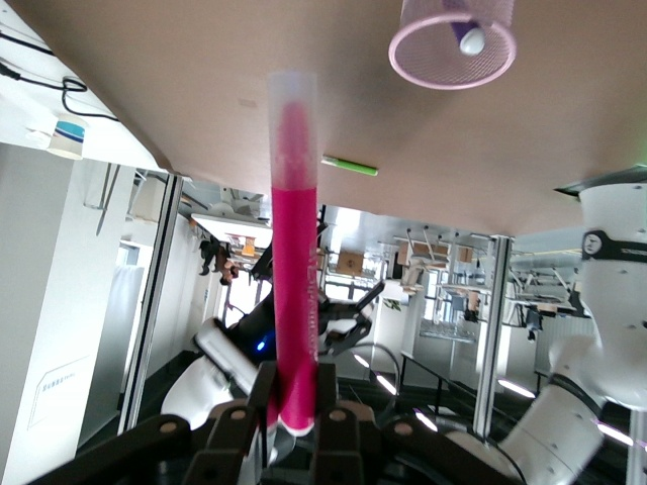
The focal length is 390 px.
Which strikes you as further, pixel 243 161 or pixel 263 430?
pixel 243 161

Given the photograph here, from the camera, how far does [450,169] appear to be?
796 millimetres

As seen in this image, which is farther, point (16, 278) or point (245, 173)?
point (16, 278)

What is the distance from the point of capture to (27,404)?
2.343 meters

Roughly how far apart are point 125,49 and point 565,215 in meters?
1.031

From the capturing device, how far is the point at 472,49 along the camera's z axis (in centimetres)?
27.6

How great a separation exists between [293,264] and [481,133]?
1.898ft

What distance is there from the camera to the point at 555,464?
599mm

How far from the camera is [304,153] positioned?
0.394 ft

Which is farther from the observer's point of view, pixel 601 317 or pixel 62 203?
pixel 62 203

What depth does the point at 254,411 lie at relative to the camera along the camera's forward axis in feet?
0.394

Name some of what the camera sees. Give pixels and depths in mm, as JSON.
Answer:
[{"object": "lime green pen", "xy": [349, 165], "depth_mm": 858}, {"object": "magenta pink pen", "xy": [293, 253], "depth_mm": 127}, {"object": "holder", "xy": [425, 63], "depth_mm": 313}]

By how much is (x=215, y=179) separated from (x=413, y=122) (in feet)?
2.515

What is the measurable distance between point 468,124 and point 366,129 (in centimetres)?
16.8

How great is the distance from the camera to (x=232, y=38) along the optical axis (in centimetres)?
46.7

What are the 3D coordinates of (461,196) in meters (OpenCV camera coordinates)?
(0.343, -0.121, 0.988)

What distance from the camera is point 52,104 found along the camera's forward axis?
79.1 centimetres

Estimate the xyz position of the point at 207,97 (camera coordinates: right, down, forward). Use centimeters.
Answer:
(-19.5, -24.2, 64.3)
